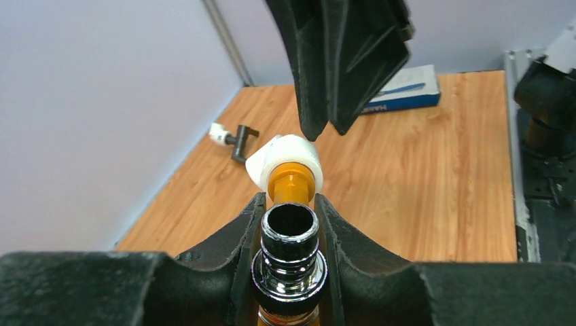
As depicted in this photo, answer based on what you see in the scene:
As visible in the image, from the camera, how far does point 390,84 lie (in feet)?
2.175

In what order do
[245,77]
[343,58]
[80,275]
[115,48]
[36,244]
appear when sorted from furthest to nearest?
[245,77]
[115,48]
[36,244]
[343,58]
[80,275]

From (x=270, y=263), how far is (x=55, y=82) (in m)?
0.655

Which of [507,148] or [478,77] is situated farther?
[478,77]

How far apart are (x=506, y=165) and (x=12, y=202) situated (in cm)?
82.7

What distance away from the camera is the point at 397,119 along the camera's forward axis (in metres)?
0.625

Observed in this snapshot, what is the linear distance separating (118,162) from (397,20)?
654 mm

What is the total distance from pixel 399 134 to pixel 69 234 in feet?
2.255

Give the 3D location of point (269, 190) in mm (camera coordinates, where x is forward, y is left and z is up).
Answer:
(162, 13, -14)

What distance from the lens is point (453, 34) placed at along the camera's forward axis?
672mm

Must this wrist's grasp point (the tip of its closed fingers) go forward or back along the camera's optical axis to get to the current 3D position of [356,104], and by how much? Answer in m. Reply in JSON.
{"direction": "forward", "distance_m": 0.031}

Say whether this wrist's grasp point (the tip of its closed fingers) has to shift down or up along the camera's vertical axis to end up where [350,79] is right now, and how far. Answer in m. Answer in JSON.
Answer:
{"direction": "up", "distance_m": 0.069}

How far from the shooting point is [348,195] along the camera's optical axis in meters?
0.529

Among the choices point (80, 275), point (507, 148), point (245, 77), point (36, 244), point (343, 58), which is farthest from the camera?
point (245, 77)

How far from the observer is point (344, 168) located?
57.6cm

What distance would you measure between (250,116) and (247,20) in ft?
0.928

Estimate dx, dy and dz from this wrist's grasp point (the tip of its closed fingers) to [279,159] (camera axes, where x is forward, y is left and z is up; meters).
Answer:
(0.017, 0.006, 0.021)

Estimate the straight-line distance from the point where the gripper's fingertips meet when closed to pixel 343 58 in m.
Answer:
0.088

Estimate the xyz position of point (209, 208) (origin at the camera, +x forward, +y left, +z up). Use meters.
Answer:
(0.619, 0.177, -0.091)

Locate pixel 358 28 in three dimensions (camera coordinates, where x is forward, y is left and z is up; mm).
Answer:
(181, -40, 85)

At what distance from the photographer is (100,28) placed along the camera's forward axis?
60.1cm

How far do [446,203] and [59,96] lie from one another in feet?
2.338

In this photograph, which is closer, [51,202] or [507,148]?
[507,148]

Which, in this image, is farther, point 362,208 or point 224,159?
point 224,159

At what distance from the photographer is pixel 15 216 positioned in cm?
50.2

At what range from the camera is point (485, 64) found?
69.4 centimetres

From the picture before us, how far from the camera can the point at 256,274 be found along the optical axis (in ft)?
0.301
